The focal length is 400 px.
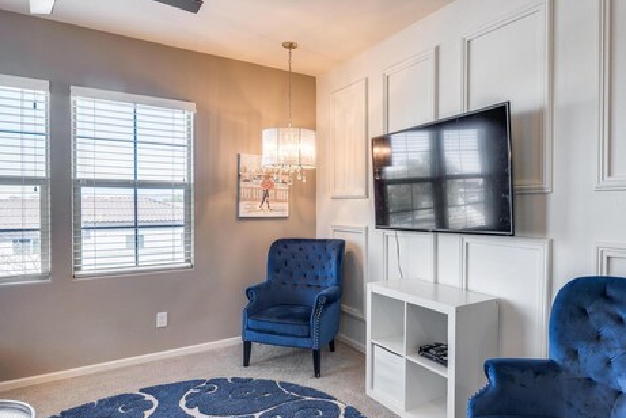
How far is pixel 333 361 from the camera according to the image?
11.1 feet

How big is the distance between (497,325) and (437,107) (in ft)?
4.95

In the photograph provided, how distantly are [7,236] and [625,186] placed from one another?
3.86 m

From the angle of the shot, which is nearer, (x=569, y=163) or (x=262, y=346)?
(x=569, y=163)

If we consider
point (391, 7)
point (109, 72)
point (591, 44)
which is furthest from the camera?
point (109, 72)

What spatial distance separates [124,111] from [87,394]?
2.13 metres

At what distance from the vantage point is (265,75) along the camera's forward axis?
13.2 feet

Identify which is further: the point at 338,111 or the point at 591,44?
the point at 338,111

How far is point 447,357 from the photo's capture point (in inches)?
90.8

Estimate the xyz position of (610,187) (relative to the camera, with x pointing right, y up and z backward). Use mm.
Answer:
(1415, 100, -1774)

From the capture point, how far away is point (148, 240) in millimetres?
3592

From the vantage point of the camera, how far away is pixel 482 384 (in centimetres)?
224

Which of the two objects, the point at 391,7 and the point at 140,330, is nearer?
the point at 391,7

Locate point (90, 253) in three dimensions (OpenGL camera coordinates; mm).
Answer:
(-1722, -347, -3387)

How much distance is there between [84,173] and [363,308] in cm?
252

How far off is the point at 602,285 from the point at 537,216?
0.55m

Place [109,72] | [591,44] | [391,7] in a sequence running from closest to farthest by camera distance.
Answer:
[591,44]
[391,7]
[109,72]

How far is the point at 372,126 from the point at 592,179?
1.88m

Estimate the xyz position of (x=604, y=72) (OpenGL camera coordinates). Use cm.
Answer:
(140, 66, -180)

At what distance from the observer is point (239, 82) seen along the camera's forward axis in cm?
391

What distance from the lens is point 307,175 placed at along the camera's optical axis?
4295 mm

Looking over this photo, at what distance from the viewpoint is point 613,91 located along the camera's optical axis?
5.82 ft

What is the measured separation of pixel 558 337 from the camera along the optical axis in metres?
1.70
